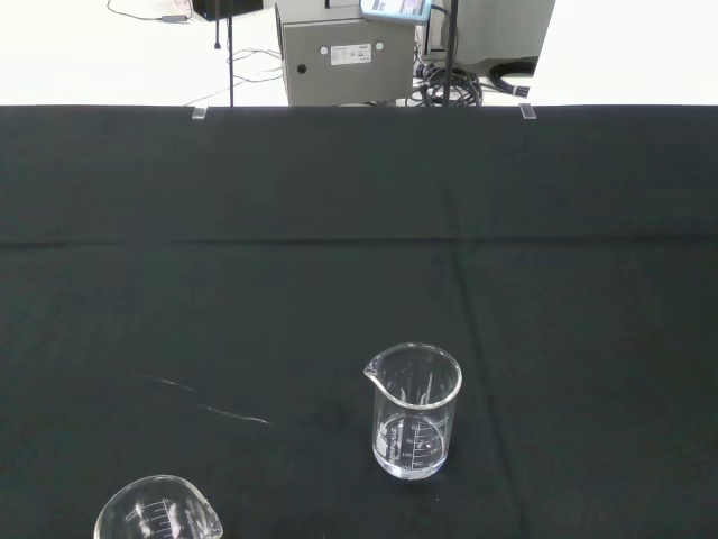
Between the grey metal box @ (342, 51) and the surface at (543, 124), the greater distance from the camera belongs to the grey metal box @ (342, 51).
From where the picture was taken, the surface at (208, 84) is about 2527 millimetres away.
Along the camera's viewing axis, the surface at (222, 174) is 897 millimetres out.
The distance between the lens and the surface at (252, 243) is 790 millimetres.
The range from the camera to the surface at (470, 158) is 941 millimetres.
